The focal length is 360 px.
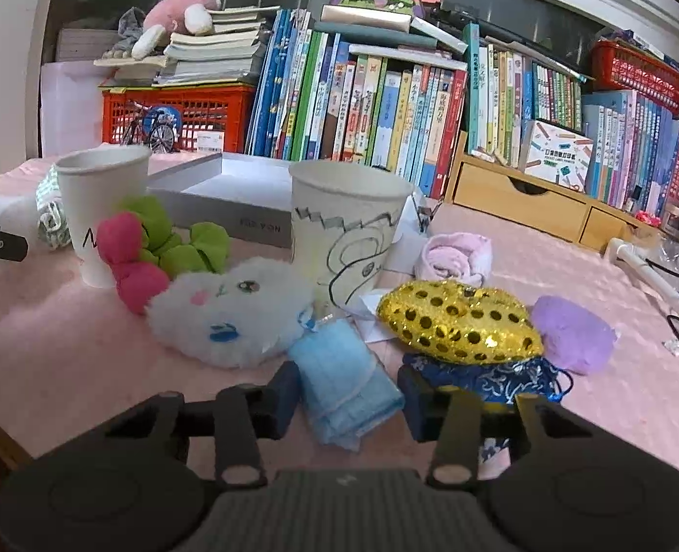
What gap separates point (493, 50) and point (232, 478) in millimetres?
691

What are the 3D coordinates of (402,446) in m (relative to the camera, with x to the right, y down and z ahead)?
(0.029, 0.078, 0.151)

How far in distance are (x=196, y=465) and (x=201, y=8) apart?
73.7cm

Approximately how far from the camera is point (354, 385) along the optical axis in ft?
0.487

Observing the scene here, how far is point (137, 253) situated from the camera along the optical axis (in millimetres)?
181

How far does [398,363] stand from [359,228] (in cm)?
7.9

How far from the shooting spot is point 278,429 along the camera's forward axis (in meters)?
0.095

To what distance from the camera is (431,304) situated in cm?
16.9

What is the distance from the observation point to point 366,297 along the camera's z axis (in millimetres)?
211

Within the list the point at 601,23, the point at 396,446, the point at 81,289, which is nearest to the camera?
the point at 396,446

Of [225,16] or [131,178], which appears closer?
[131,178]

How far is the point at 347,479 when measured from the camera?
5.4cm

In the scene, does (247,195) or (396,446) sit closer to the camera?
(396,446)

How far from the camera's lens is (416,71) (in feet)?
1.750

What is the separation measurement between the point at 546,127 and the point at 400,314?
0.510 metres

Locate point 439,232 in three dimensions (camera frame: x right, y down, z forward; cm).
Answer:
(12.3, -5.5, 43.5)

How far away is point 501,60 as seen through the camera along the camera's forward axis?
50.9cm

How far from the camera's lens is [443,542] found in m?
0.039

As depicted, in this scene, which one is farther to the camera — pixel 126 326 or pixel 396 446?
pixel 126 326

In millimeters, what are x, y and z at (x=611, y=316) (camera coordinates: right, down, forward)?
(286, 42, 302)

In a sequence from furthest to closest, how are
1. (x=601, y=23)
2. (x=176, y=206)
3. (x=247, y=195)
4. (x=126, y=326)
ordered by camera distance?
(x=601, y=23) → (x=247, y=195) → (x=176, y=206) → (x=126, y=326)

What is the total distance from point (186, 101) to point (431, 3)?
494 mm

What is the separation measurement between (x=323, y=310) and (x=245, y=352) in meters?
0.071
